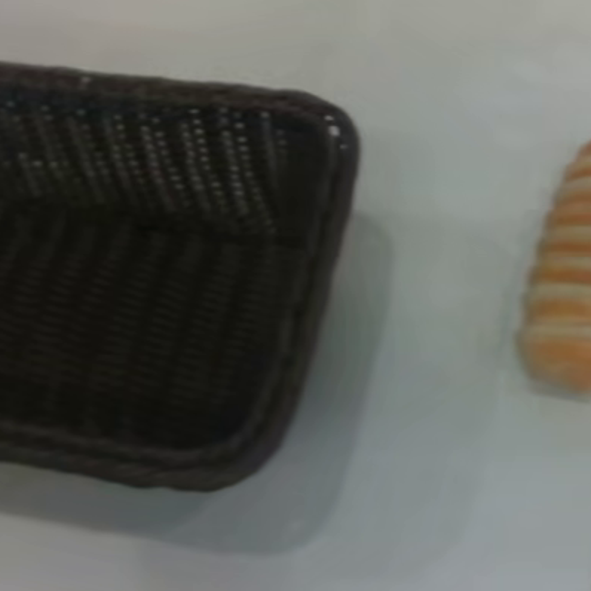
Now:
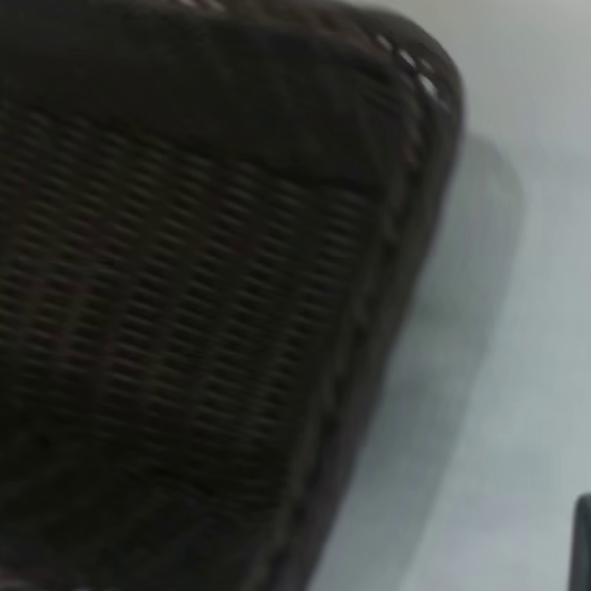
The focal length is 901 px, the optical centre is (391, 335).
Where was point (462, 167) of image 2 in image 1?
[347, 230]
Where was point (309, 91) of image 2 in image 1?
[251, 158]
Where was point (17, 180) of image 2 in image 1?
[6, 263]
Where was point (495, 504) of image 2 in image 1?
[396, 433]
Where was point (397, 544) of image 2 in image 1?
[328, 471]
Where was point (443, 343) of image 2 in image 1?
[347, 338]
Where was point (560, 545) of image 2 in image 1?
[445, 451]
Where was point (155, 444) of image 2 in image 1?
[134, 425]
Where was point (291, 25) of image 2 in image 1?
[244, 110]
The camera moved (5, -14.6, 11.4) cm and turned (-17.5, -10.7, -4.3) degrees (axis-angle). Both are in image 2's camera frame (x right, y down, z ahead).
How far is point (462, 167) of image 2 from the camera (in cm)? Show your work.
Same point in image 1: (347, 230)
Lens distortion: small
Corrected for the turn = (347, 230) rotated by (17.5, 10.7, 4.3) degrees = (541, -69)
Shift in y = -69 - 167 = -236 px
Pixels from centre = -69 - 335 = -404 px
Depth = (focal length * move down - pixels from centre * move ahead) / shift = (901 * (-14.6) - (-404) * 11.4) / (-236) = (-13154.6 - (-4605.6)) / (-236) = -8549 / (-236) = 36.2 cm
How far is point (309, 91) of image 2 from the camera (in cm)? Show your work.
Same point in image 1: (251, 158)
Lens distortion: small
Corrected for the turn = (251, 158) rotated by (17.5, 10.7, 4.3) degrees = (441, -158)
Shift in y = -158 - 91 = -249 px
Pixels from centre = -158 - 335 = -493 px
Depth = (focal length * move down - pixels from centre * move ahead) / shift = (901 * (-14.6) - (-493) * 11.4) / (-249) = (-13154.6 - (-5620.2)) / (-249) = -7534.4 / (-249) = 30.3 cm
